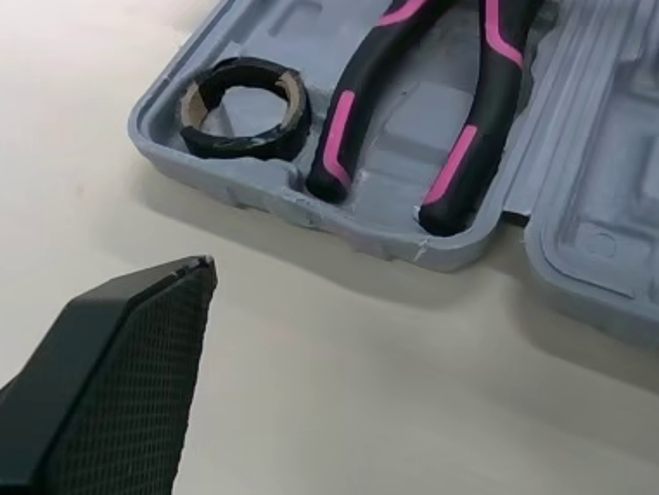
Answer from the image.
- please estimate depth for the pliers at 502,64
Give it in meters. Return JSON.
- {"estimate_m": 0.206}
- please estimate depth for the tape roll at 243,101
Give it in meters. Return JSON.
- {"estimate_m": 0.235}
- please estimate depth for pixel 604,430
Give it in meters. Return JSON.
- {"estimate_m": 0.165}
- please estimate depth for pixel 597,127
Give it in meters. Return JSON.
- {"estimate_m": 0.202}
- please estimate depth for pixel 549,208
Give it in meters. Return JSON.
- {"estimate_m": 0.186}
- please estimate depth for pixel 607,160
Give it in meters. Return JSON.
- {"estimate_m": 0.198}
